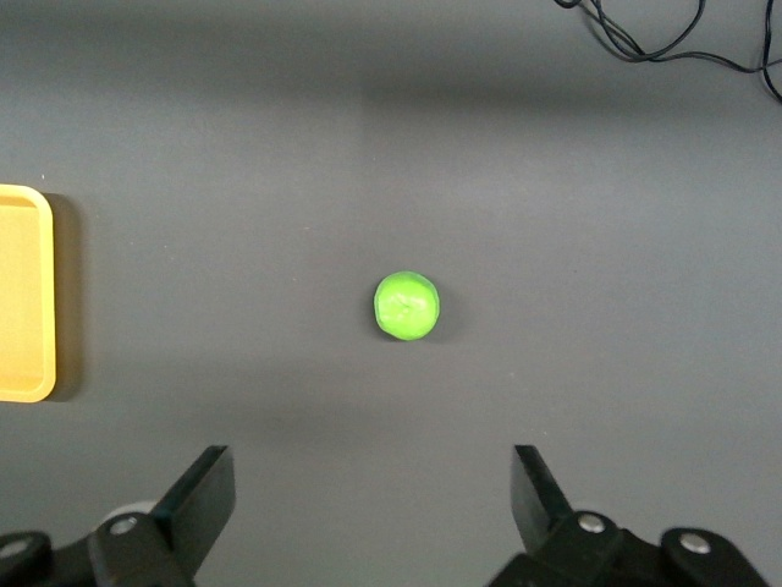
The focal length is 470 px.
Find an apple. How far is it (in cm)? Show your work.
Pixel: (405, 305)
Endpoints: (406, 272), (406, 340)
Span in the image = 340 − 272 = 68 px
Real span ≈ 7.6 cm
Distance from the camera = focal length × real span ÷ span in the image = 470 × 7.6 ÷ 68 = 52.5 cm
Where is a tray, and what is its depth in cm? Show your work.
Pixel: (25, 295)
Endpoints: (28, 187), (28, 401)
Span in the image = 401 − 187 = 214 px
Real span ≈ 26.5 cm
Distance from the camera = focal length × real span ÷ span in the image = 470 × 26.5 ÷ 214 = 58.2 cm
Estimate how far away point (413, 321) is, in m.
0.52
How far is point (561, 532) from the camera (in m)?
0.10
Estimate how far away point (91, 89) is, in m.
0.56
